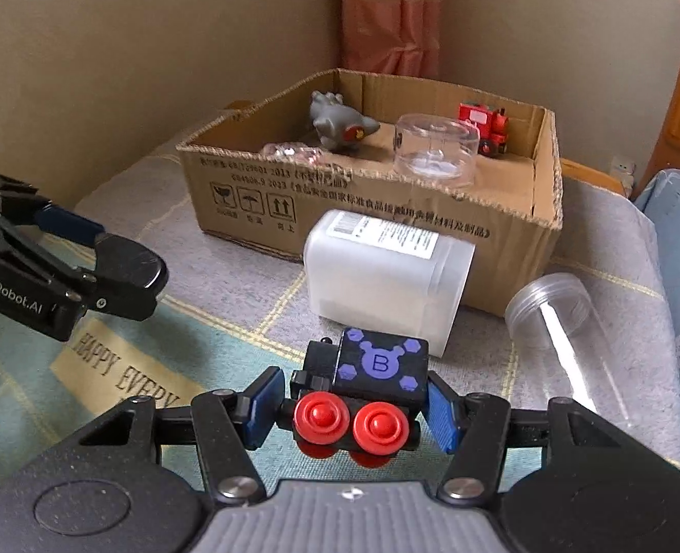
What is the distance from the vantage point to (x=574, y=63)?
82.8 centimetres

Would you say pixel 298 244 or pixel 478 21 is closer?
pixel 298 244

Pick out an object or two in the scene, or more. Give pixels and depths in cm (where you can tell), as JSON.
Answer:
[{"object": "black toy train", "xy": [366, 388], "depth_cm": 12.0}, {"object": "grey toy animal", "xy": [336, 121], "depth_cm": 32.2}, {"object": "red toy train", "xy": [484, 126]}, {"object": "clear plastic spool", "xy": [435, 149]}, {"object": "open cardboard box", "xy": [366, 203], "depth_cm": 21.1}, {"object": "clear plastic jar", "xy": [566, 321]}]

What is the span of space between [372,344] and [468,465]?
0.238ft

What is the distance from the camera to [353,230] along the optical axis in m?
0.195

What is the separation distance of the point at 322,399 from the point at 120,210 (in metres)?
0.314

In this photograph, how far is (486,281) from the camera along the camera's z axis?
208 millimetres

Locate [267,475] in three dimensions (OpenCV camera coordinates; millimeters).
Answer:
(-36, 96, 165)

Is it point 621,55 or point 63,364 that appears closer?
point 63,364

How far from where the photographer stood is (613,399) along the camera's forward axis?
17.0 cm

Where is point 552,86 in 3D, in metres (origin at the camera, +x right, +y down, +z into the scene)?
(0.626, -0.574, 0.907)

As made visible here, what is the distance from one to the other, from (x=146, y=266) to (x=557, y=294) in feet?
0.741

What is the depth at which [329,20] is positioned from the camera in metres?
0.784

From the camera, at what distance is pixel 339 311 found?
0.697 feet

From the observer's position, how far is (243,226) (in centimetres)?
26.9

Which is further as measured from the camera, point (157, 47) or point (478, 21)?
point (478, 21)

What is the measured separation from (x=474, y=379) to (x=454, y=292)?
0.204 feet

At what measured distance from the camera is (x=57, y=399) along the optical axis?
187 millimetres
